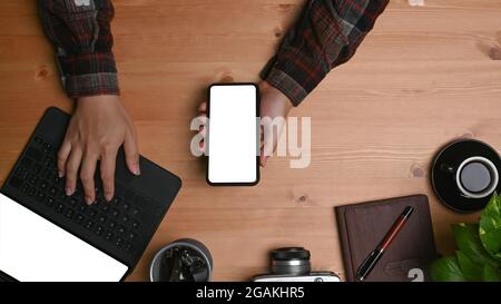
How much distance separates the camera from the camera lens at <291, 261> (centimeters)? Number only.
113.4

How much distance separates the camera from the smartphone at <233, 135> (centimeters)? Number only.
115.5

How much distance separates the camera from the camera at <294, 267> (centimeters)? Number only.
113.5

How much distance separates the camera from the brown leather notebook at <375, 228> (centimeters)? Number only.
117.6

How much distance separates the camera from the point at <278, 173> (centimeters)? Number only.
118.9

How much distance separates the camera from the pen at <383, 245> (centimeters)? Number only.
116.8

